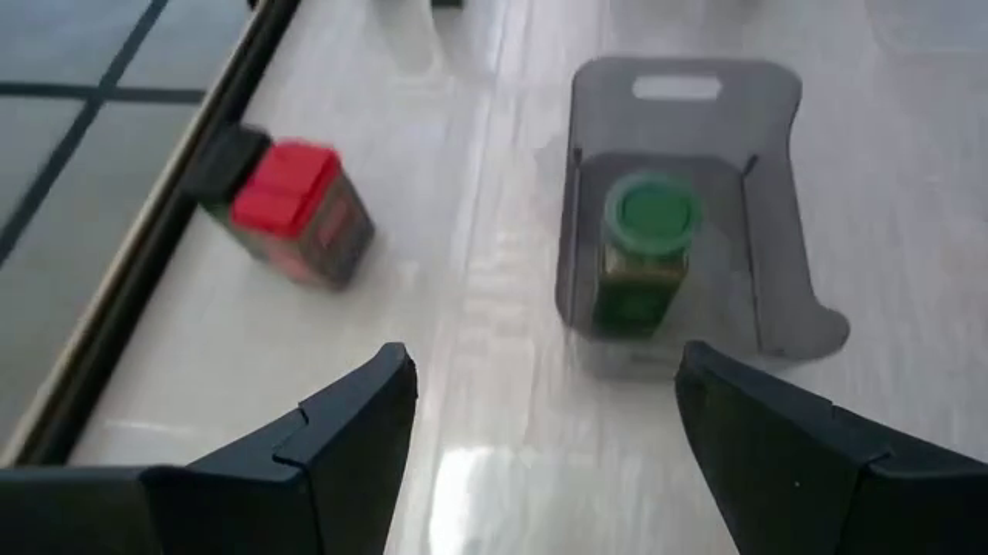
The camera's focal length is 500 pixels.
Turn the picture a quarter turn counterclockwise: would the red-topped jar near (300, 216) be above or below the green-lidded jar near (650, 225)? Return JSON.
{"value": "below"}
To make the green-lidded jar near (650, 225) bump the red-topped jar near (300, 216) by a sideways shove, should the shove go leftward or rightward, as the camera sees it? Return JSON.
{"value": "leftward"}
